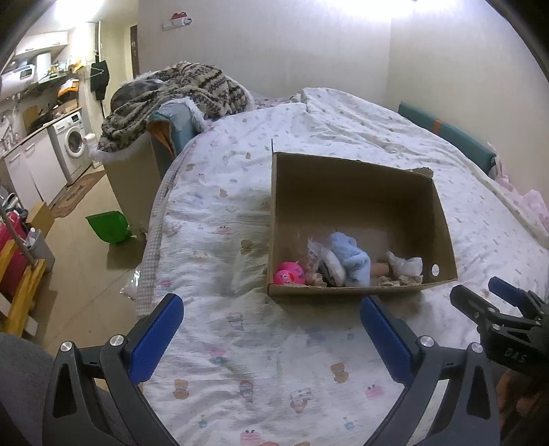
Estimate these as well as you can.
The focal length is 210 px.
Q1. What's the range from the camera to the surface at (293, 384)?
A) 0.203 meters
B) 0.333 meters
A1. A

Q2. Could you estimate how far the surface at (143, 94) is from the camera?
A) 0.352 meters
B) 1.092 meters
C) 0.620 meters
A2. C

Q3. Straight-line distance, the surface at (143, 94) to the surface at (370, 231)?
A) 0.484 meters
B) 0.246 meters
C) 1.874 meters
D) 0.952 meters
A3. D

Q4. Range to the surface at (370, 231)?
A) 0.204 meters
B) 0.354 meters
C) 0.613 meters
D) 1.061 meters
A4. B

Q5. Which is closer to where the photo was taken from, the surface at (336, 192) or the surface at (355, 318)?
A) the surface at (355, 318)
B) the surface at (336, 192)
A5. A

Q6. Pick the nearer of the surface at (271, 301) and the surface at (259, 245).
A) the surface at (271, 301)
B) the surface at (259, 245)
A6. A

